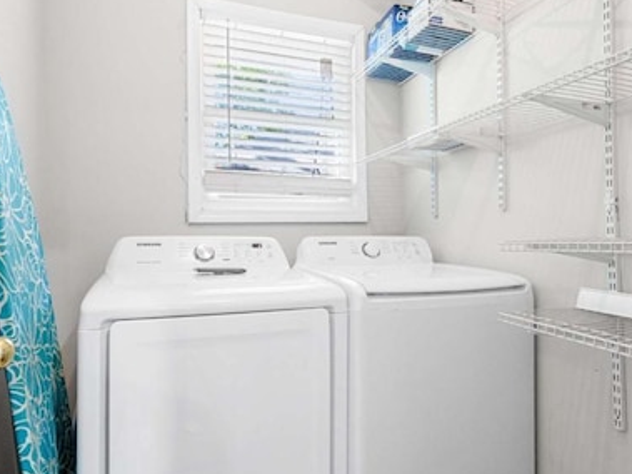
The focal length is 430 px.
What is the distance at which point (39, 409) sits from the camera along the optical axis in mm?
1132

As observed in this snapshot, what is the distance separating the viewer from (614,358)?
127 cm

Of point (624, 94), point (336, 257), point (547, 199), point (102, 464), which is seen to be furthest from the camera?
point (336, 257)

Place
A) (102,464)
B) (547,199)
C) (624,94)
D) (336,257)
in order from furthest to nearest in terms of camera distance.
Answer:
1. (336,257)
2. (547,199)
3. (624,94)
4. (102,464)

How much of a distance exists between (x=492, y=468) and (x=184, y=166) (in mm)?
1752

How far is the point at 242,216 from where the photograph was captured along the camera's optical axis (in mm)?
2117

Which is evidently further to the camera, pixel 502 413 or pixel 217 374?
pixel 502 413

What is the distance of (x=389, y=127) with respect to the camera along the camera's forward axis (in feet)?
8.08

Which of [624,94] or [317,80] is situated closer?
[624,94]

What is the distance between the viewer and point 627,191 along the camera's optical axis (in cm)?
126

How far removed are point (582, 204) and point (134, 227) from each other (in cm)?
177

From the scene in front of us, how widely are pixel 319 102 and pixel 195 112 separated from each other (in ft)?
2.13

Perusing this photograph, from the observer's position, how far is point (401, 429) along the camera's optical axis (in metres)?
1.33

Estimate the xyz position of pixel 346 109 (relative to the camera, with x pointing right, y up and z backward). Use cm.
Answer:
(16, 69, -239)

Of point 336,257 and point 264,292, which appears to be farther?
point 336,257

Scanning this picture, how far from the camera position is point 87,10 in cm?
191

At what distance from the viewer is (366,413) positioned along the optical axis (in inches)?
51.0

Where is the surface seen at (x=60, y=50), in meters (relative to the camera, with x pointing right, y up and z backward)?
(-1.06, 0.77, -1.86)

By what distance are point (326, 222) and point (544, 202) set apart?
1060mm

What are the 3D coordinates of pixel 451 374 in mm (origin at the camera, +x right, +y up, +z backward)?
(440, -450, -1389)

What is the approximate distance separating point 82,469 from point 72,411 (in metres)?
0.90

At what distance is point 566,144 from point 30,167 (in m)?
1.90

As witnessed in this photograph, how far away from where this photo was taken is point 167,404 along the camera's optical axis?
1.13 m
